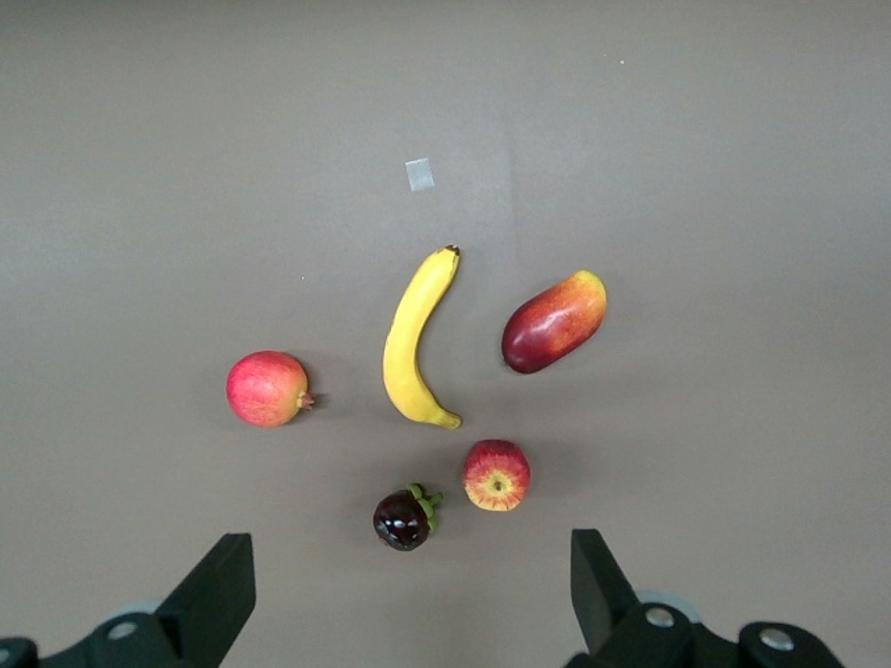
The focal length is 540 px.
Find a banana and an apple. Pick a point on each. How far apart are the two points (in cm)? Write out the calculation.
Banana: at (409, 393), depth ≈ 55.2 cm
Apple: at (496, 466), depth ≈ 53.7 cm
Offset in the image plane ≈ 11.3 cm
Depth offset = 55.2 − 53.7 = 1.5 cm
Straight-line distance = √(offset in the image plane² + depth offset²) = √(11.3² + 1.5²) = 11.4 cm
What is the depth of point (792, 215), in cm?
54.1
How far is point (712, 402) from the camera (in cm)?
57.0
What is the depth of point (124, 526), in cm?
61.9
